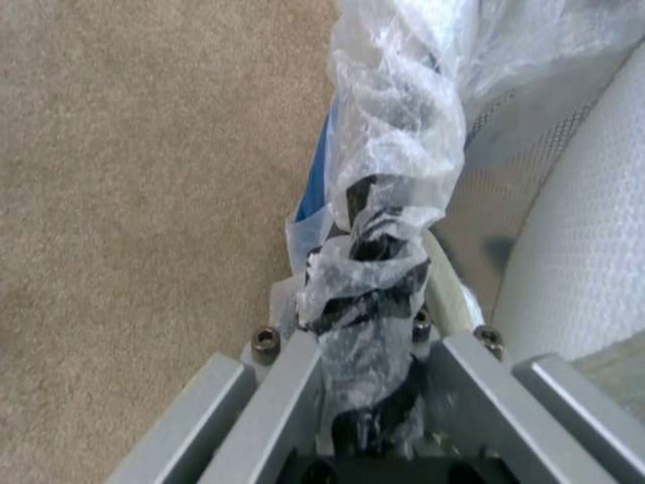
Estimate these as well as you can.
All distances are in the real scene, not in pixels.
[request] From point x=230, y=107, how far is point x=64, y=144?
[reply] about 15.2 centimetres
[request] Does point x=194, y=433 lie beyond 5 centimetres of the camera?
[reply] yes
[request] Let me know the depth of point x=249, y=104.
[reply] about 36.3 centimetres
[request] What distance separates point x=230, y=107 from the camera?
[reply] about 35.5 centimetres
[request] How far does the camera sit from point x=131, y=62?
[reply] about 32.6 centimetres
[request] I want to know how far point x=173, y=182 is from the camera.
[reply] about 31.8 centimetres
